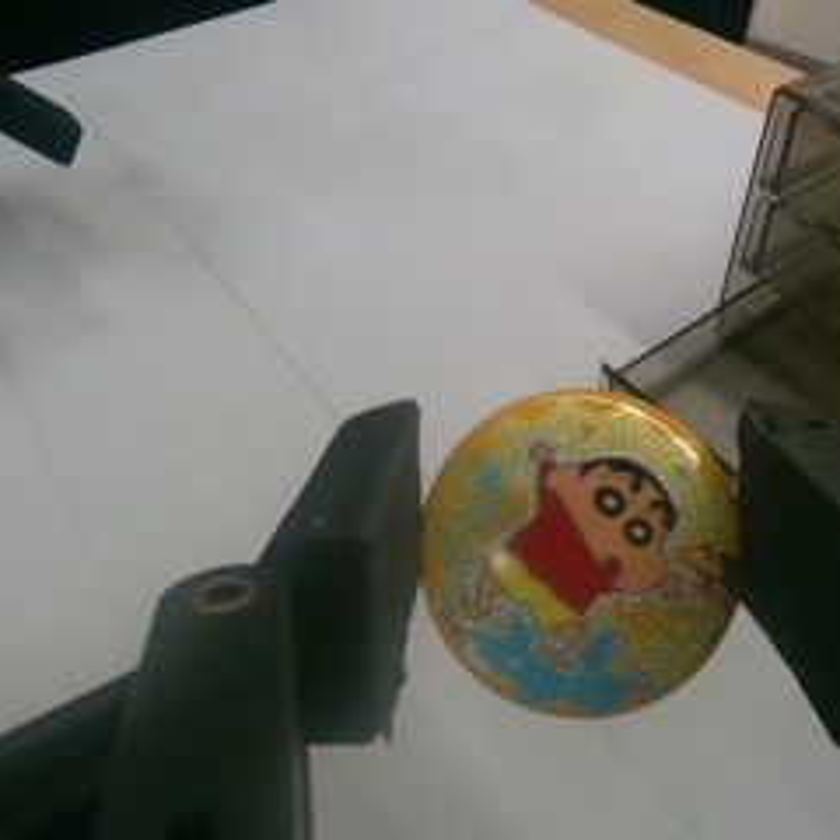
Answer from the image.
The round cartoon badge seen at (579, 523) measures 4 centimetres across.
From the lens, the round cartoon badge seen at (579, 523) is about 8 centimetres away.
